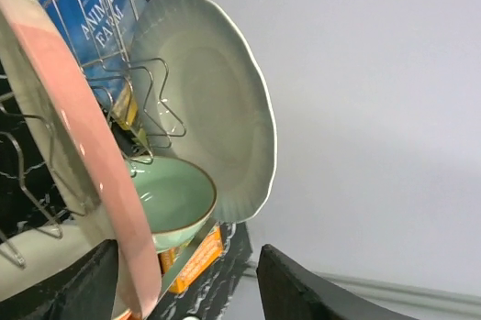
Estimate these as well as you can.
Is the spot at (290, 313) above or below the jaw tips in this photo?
Below.

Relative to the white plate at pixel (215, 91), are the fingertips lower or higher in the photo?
Lower.

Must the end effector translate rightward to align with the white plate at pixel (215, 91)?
Yes.

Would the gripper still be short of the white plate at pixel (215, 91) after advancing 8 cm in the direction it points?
Yes.

